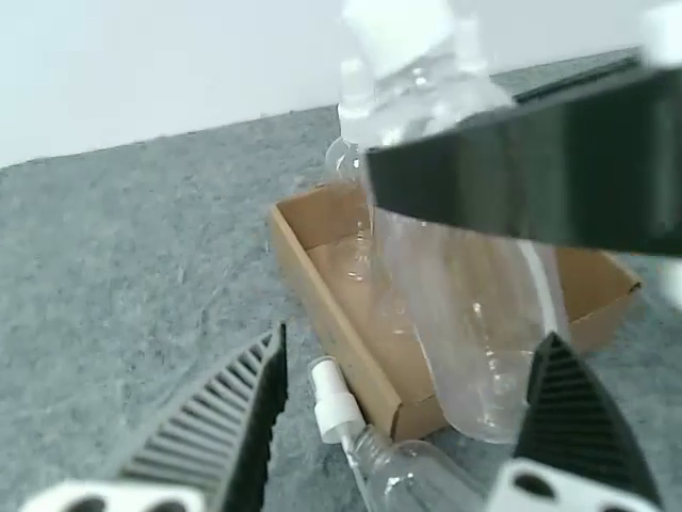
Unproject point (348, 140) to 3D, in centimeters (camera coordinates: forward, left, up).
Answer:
(25.7, -0.5, 6.3)

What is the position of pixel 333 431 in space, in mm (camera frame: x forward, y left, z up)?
(242, 3, -87)

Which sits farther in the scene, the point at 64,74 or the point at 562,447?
the point at 64,74

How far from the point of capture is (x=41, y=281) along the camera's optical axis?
0.34m

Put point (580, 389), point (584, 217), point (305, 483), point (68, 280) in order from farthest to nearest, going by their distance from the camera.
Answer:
point (68, 280) → point (305, 483) → point (580, 389) → point (584, 217)

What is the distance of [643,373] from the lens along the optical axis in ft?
0.90

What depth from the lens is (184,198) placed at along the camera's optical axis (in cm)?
39.8

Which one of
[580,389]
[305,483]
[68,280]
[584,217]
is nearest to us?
[584,217]

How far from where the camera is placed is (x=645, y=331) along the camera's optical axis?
29.3 centimetres

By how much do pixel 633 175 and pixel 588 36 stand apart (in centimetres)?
60.9

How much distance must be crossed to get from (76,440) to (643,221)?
0.28 m

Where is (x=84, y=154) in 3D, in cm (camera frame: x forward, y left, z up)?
(44.8, 23.7, 9.6)

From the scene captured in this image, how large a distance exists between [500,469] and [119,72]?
41.8 cm

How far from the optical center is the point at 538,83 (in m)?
0.52

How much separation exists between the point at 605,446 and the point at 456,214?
4.7 cm

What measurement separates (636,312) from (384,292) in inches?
6.22

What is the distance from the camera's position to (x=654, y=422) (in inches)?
10.03

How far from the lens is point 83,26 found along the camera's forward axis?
1.265 feet

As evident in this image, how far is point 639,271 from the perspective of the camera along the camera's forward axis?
327 mm

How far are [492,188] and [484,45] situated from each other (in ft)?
1.68

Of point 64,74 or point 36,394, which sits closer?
point 36,394

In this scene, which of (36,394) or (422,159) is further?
(36,394)

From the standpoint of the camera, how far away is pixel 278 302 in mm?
318
